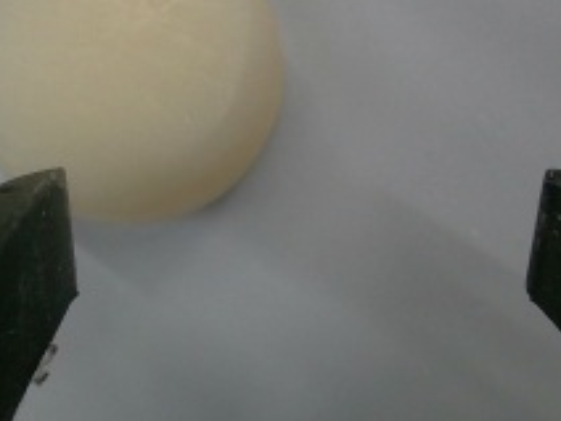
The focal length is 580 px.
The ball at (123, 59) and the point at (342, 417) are 3.5 in apart.
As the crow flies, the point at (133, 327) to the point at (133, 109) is 2.2 in.
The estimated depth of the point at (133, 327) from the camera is 5.3 in.
